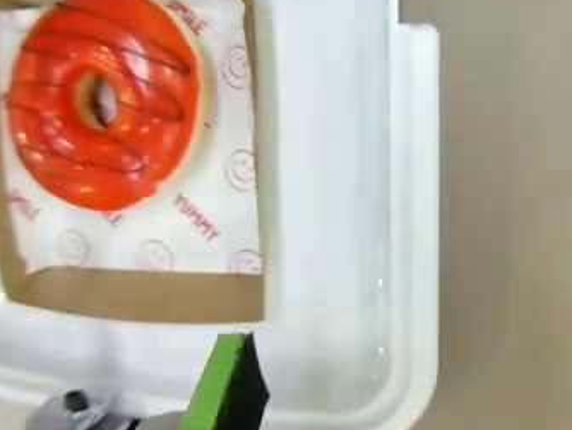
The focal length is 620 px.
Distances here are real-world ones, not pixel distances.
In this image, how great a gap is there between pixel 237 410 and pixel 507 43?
18.9cm

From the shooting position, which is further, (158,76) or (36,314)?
(36,314)

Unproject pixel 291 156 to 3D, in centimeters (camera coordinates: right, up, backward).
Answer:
(0.2, 2.5, -26.4)

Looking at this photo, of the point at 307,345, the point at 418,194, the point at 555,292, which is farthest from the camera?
the point at 307,345

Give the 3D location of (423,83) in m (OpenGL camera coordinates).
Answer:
(0.050, 0.048, -0.221)

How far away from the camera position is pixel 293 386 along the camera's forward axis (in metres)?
0.281

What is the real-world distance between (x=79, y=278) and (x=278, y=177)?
0.366 feet

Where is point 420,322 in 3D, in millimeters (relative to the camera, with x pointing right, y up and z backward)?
(52, -43, -241)

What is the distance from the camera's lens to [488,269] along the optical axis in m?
0.259

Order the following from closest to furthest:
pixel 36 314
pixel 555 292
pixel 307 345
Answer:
pixel 555 292
pixel 307 345
pixel 36 314

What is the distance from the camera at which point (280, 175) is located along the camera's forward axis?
0.267 meters

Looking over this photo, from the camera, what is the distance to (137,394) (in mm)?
294

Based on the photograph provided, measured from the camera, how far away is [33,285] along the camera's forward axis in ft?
0.946

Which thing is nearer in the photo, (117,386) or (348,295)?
(348,295)

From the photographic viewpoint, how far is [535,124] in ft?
0.796

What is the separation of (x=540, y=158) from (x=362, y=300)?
0.098 m

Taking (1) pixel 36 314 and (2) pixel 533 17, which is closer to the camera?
(2) pixel 533 17

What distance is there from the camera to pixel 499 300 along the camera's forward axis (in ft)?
0.854

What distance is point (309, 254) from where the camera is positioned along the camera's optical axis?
0.271 meters

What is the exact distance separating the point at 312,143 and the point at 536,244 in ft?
0.348

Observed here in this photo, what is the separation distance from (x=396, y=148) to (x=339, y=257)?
0.059 metres

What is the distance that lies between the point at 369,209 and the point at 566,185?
0.280 feet

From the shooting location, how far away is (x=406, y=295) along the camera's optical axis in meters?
0.240
